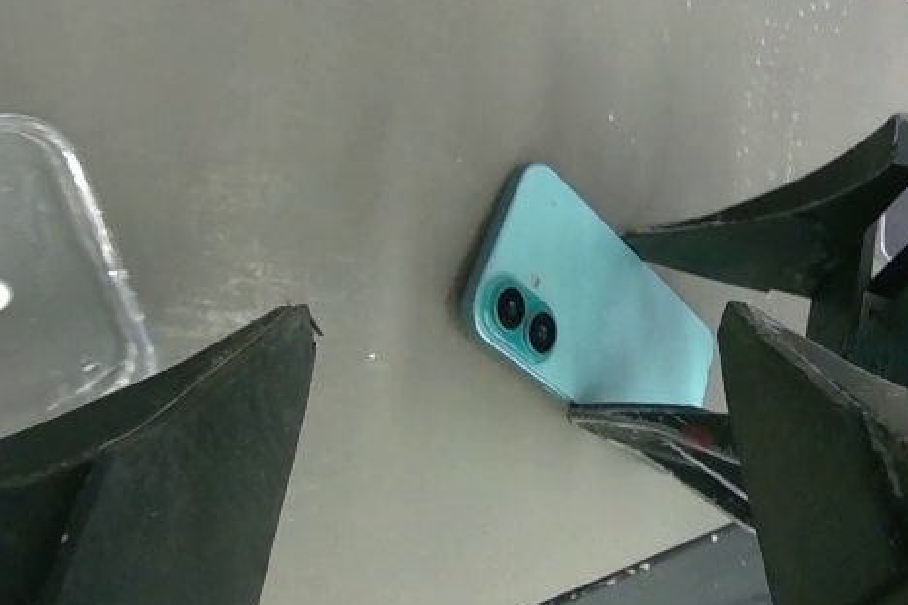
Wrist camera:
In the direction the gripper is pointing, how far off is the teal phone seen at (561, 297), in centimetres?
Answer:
That'd be 8.0 centimetres.
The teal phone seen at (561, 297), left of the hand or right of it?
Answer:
Pretty sure it's right.
